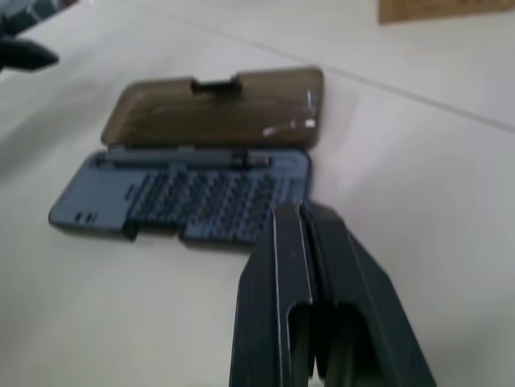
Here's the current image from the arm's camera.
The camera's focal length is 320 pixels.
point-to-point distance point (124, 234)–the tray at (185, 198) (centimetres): 5.2
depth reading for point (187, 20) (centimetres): 45.5
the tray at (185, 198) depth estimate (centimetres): 22.2
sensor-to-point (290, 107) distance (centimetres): 27.1
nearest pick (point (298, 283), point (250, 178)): point (298, 283)
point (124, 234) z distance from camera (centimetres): 22.5
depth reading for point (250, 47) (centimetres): 37.2
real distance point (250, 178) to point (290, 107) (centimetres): 8.7
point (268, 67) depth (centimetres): 34.0
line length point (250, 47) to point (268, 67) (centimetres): 5.2
